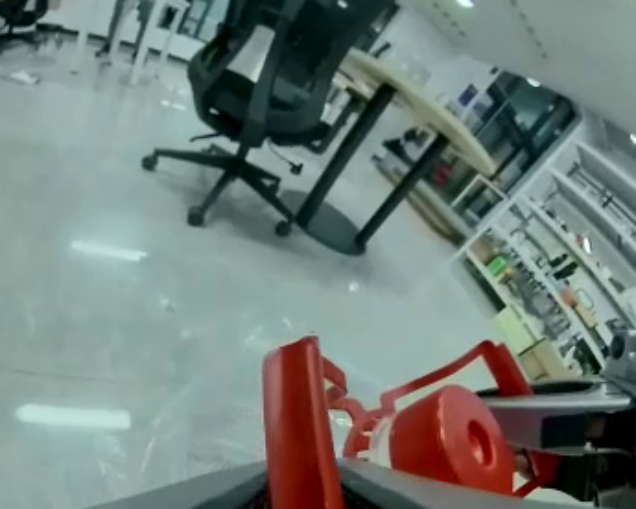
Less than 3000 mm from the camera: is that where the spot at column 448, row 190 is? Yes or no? No.
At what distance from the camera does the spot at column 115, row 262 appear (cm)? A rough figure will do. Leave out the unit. 64
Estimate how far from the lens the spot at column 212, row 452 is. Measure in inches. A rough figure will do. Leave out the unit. 17
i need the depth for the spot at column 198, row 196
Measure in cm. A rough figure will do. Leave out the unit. 109
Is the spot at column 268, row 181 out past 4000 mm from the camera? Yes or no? No.
